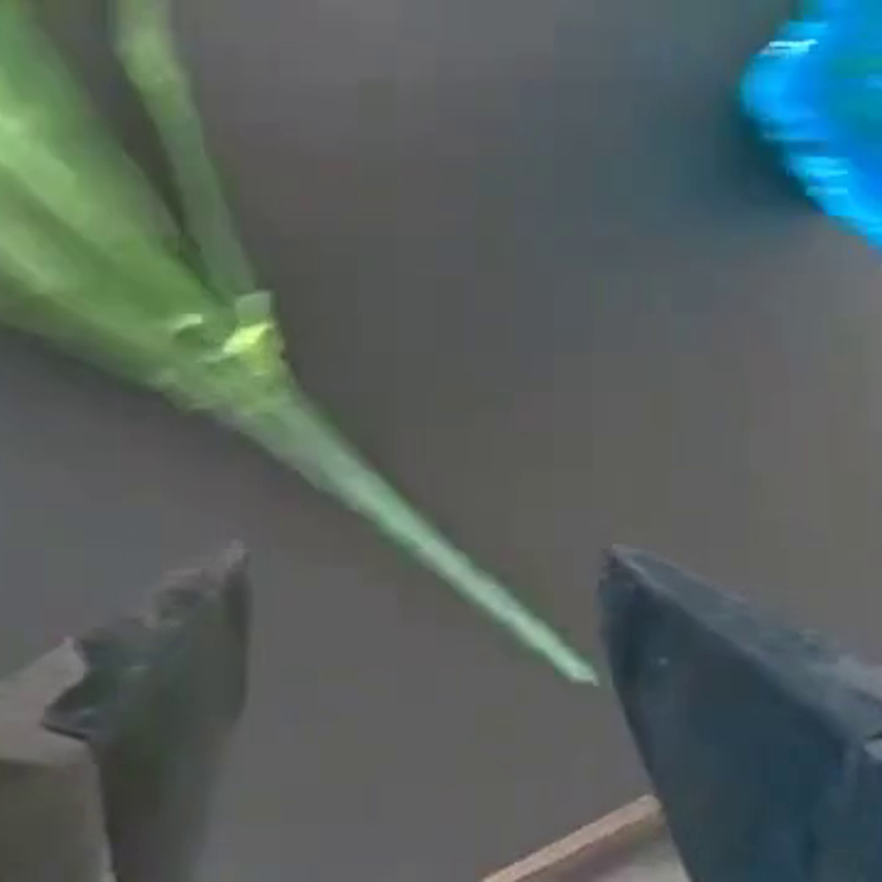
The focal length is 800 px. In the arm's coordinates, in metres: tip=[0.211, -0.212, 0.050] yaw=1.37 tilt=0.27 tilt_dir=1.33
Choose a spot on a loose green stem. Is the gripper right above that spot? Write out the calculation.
Loose green stem: pixel (383, 515)
Spot straight below the gripper: (327, 432)
Offset right in the picture: about 0.012 m
Offset up in the picture: about -0.021 m
Picture right, in the arm's axes = (cos(yaw), sin(yaw)) = (cos(1.37), sin(1.37)) = (0.199, 0.980)
Picture up, in the arm's axes = (-sin(yaw), cos(yaw)) = (-0.980, 0.199)
Move = offset right * picture right + offset up * picture up = 0.012 * (0.199, 0.980) + (-0.021) * (-0.980, 0.199) = (0.023, 0.008) m
Goal = tip + move = (0.211, -0.212) + (0.023, 0.008) = (0.234, -0.204) m
Length of the move = sqrt(0.023^2 + 0.008^2) = 0.024 m
Lined up (within 0.02 m)? 0.024 >= 0.02, so no
